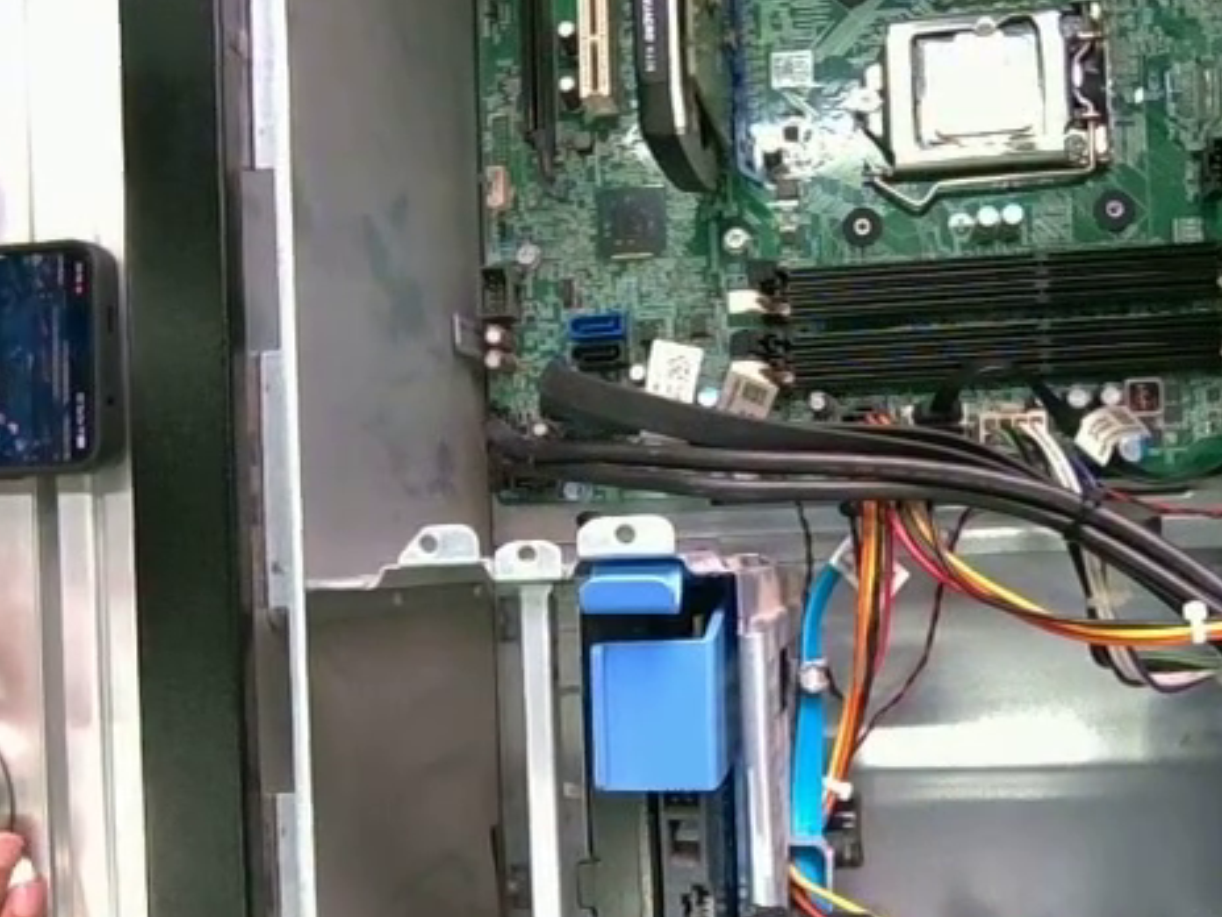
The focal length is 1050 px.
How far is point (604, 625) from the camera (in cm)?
18.6
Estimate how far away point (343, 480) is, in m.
0.242
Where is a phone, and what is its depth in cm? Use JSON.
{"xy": [14, 351], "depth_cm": 35.9}
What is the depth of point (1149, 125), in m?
0.310
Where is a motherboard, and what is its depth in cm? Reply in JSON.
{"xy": [833, 159], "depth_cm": 32.1}
